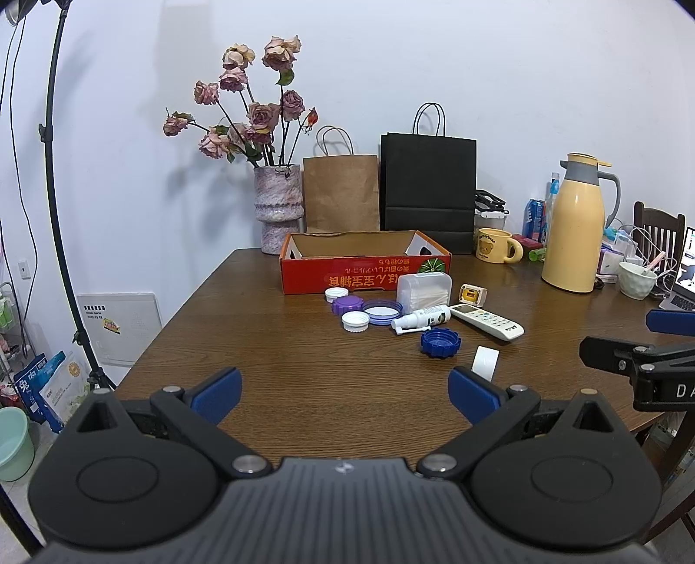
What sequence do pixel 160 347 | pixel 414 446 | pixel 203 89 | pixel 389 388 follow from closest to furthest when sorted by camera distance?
pixel 414 446
pixel 389 388
pixel 160 347
pixel 203 89

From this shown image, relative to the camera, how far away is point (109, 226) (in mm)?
913

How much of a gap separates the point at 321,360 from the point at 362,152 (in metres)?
0.681

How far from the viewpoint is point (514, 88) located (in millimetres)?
795

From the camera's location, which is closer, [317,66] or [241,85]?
[241,85]

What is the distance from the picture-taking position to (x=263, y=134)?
2.200ft

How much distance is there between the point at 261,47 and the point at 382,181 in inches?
21.89

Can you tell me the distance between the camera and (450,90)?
31.76 inches

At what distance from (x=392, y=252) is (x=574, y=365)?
0.551 metres

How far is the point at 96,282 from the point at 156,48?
884 millimetres

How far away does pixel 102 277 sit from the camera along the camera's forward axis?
982mm

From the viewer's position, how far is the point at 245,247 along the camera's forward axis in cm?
97.5

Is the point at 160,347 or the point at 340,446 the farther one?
the point at 160,347

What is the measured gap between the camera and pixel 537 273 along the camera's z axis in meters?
0.736

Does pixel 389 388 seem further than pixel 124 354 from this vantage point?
No

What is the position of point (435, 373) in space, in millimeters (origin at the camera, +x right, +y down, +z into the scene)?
(110, 105, 383)

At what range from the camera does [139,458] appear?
0.170 feet

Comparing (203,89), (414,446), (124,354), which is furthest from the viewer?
(124,354)

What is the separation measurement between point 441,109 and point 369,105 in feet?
0.699

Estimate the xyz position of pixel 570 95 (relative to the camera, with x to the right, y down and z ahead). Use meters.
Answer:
(0.800, -0.689, 0.787)

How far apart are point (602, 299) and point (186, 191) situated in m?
1.184

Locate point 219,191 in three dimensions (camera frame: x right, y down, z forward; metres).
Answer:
(-0.384, -0.297, 0.905)

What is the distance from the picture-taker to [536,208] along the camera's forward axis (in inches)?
35.44
